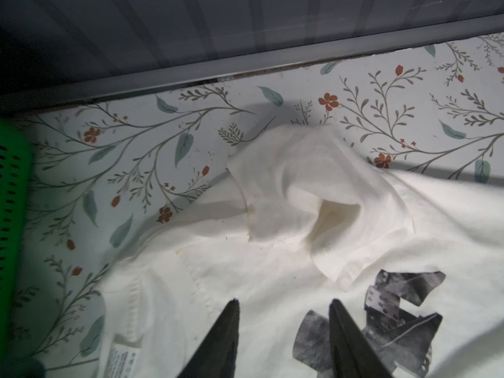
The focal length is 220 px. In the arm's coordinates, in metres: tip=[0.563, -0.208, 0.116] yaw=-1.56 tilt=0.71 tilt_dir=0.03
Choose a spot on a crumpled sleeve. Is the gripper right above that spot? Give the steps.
Crumpled sleeve: pixel (294, 189)
Where the gripper would land: (283, 280)
Offset right in the picture ≈ 0.009 m
Offset up in the picture ≈ 0.064 m
Picture right, in the arm's axes = (cos(yaw), sin(yaw)) = (cos(-1.56), sin(-1.56)) = (0.011, -1.000)
Picture up, in the arm's axes = (-sin(yaw), cos(yaw)) = (1.000, 0.011)
Move = offset right × picture right + offset up × picture up = 0.009 × (0.011, -1.000) + 0.064 × (1.000, 0.011) = (0.064, -0.008) m
Goal = tip + move = (0.563, -0.208) + (0.064, -0.008) = (0.627, -0.216) m
Distance to move = √(0.064² + (-0.008)²) = 0.064 m
Lined up (within 0.02 m)? 0.064 ≥ 0.02, so no
